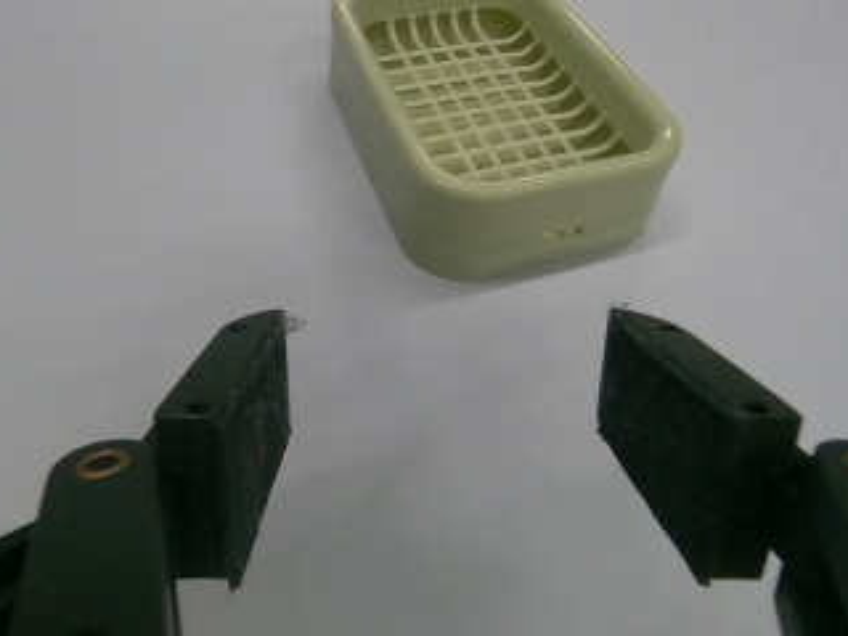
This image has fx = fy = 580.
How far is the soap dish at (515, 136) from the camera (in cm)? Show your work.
Real size ≈ 10.1 cm
Edge pixels: (353, 139), (679, 139)
Size in the image = 679 - 353 = 326 px
Distance from the camera = focal length × real size / size in the image = 580 × 10.1 / 326 = 18.0 cm
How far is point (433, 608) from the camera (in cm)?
12.3
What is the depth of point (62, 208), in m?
0.186
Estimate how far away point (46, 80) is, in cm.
22.4
